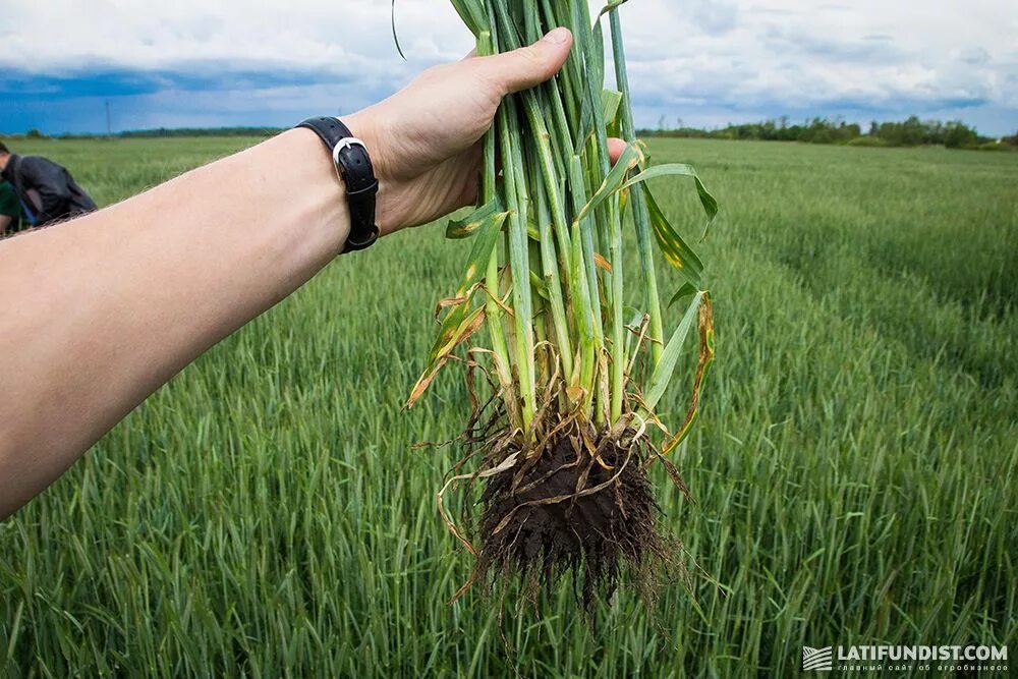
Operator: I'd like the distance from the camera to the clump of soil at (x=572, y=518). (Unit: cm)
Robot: The clump of soil at (x=572, y=518) lies at roughly 44.7 cm from the camera.
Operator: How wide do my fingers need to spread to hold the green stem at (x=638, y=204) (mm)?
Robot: From the image, the width of the green stem at (x=638, y=204) is estimated at 6 mm.
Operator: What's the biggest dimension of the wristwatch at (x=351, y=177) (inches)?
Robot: The actual length of the wristwatch at (x=351, y=177) is close to 2.5 in.
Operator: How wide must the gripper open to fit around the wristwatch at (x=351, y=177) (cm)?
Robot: For the wristwatch at (x=351, y=177), the width is 1.6 cm.
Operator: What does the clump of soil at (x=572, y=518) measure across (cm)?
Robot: From the image, the width of the clump of soil at (x=572, y=518) is estimated at 8.1 cm.
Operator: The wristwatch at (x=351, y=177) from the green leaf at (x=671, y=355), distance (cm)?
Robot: Straight-line distance, the wristwatch at (x=351, y=177) to the green leaf at (x=671, y=355): 17.7 cm.
